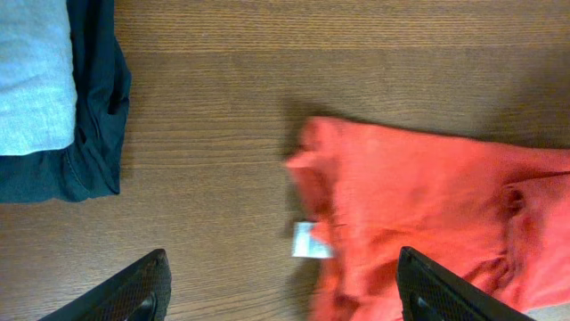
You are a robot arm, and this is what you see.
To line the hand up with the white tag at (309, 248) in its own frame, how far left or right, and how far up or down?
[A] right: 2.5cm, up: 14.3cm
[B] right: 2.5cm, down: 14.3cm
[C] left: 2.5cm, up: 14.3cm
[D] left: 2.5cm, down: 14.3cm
[B]
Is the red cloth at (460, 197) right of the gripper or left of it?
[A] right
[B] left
[A]
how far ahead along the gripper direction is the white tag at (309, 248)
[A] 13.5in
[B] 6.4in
[B]
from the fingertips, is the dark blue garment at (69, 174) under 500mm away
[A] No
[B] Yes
[B]
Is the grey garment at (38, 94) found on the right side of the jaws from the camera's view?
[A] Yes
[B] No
[B]
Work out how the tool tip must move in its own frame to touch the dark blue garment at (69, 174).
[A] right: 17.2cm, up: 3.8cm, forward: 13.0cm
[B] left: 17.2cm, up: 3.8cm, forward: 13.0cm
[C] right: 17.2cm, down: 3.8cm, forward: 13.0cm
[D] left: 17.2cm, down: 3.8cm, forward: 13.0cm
[D]
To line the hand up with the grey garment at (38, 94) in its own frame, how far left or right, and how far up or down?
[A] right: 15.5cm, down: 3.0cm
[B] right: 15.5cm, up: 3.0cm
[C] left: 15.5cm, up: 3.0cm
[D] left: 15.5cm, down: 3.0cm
[C]
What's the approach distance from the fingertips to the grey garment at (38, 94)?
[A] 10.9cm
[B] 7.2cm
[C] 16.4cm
[A]
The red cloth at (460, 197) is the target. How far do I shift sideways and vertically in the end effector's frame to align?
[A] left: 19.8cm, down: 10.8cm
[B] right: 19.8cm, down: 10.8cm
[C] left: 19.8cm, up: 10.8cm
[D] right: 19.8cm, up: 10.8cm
[B]
